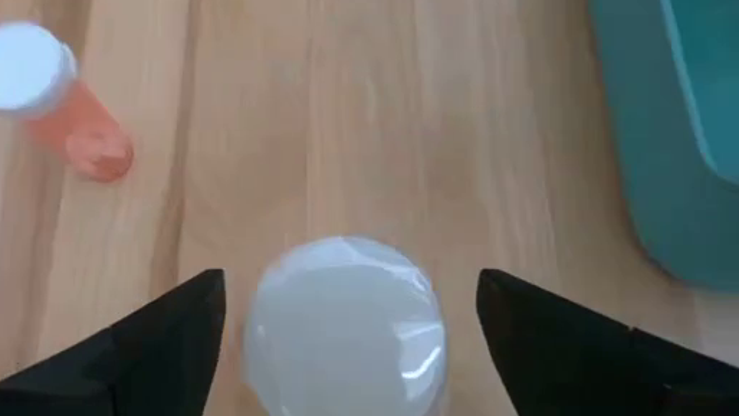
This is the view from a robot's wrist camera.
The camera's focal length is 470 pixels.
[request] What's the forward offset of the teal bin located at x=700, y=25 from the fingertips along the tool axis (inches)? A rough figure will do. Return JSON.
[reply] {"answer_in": 5}
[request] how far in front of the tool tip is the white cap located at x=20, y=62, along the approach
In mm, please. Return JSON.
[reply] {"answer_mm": 32}
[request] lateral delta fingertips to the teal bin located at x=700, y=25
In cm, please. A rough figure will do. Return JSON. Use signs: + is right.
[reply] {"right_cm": 16}
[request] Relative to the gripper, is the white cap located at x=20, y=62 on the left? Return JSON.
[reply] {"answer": true}
